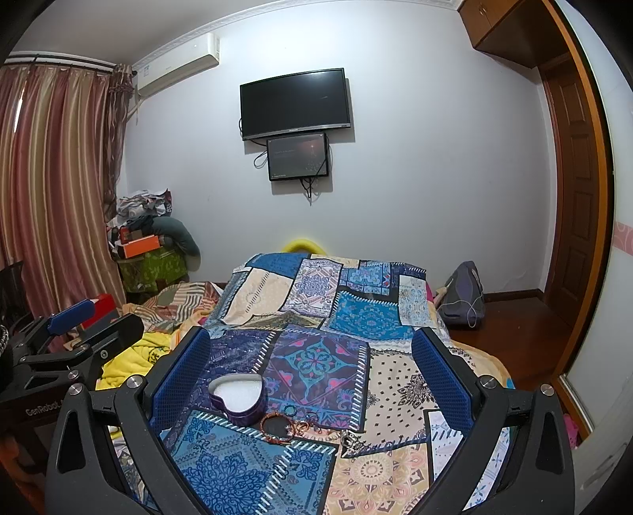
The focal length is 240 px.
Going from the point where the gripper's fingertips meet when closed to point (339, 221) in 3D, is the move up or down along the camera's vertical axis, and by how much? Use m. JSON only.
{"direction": "up", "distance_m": 0.310}

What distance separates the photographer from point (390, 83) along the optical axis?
126.3 cm

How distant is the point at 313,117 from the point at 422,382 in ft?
5.04

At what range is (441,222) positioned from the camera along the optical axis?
150.0 cm

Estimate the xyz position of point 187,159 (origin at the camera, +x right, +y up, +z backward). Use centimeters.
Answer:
(-97.7, 82.8, -168.0)

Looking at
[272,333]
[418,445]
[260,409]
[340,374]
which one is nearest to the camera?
[418,445]

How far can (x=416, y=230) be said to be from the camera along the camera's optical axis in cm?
155.5

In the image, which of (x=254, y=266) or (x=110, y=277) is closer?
(x=254, y=266)

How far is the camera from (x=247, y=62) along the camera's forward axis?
4.473 feet

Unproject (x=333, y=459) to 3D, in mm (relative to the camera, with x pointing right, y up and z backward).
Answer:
(36, -278, -261)

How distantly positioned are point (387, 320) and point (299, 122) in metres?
1.31

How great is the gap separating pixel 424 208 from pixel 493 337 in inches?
39.51

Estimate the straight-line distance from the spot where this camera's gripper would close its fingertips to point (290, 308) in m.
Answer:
0.68

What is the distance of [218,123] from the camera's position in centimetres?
155.5

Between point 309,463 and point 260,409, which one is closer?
point 309,463

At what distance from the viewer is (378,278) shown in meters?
0.90

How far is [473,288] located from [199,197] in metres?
2.11

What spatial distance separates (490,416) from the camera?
0.05m

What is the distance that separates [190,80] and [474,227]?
2.56 metres

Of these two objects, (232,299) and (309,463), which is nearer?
(309,463)

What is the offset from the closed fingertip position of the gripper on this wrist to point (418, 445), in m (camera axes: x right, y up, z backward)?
(0.143, -0.203, -0.099)

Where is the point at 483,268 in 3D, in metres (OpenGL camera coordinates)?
(1.352, -0.049, -1.534)

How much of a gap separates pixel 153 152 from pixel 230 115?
2.736 feet

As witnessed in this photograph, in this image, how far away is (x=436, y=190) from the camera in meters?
1.44

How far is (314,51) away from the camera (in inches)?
49.86

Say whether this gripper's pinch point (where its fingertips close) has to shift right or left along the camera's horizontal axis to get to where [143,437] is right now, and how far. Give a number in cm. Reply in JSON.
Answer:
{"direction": "left", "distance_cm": 4.6}

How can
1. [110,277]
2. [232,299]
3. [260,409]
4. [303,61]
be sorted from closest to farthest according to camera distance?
[260,409] < [232,299] < [303,61] < [110,277]
